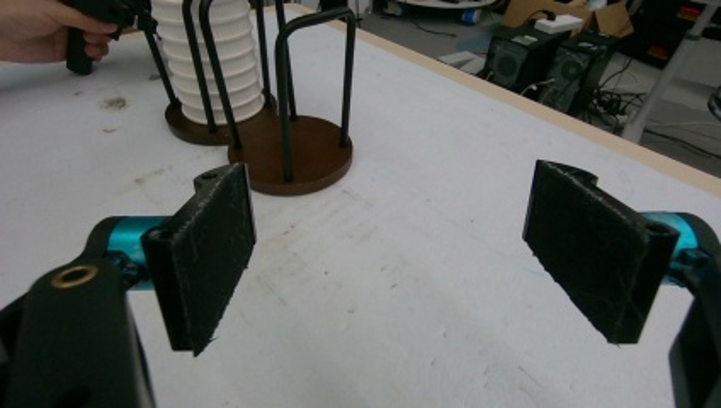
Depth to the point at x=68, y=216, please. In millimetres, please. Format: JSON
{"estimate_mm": 268}

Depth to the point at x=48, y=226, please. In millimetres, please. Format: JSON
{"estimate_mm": 260}

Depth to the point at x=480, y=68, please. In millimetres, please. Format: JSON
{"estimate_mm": 1800}

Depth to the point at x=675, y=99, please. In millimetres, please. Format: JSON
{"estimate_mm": 1906}

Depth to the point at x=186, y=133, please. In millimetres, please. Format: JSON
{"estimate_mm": 335}

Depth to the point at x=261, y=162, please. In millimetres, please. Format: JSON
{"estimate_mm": 307}

